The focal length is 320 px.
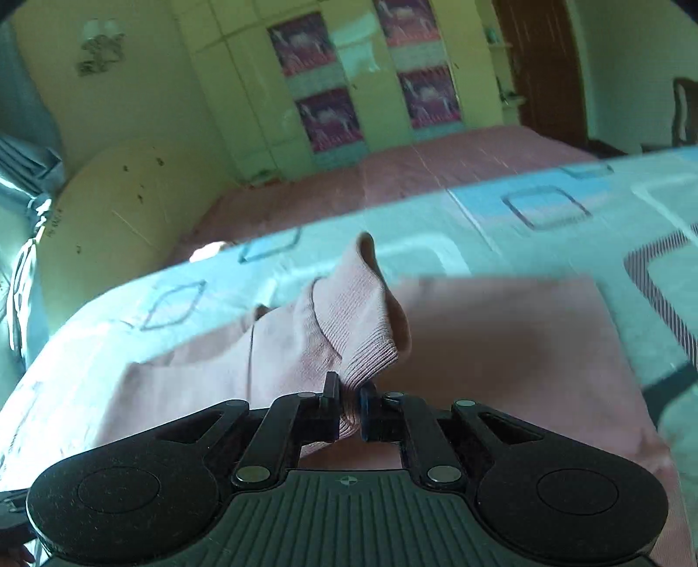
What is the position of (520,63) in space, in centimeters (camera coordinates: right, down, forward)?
(149.2, -208.0, 197.7)

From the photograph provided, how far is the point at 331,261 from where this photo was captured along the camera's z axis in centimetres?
41.8

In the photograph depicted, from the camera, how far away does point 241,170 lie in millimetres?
2301

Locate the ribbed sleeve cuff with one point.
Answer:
[367,345]

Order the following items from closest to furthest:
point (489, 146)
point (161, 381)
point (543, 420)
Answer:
point (543, 420) → point (161, 381) → point (489, 146)

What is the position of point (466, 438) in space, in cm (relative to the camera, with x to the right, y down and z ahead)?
(3.0, 3.5, 7.6)

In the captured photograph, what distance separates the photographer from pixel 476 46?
1.655m

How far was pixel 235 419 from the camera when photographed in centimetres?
7.9

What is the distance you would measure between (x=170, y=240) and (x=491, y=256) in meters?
1.483

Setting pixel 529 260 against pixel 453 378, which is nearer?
pixel 453 378

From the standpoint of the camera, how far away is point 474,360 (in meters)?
0.234

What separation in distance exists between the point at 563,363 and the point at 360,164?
1.656 metres

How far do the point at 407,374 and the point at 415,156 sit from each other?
1459 mm

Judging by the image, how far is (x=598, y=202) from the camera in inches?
13.60

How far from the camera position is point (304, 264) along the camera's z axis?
436 mm

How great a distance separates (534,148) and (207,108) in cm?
212.8

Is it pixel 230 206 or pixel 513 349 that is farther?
pixel 230 206

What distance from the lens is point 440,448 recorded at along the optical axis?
6.7 cm
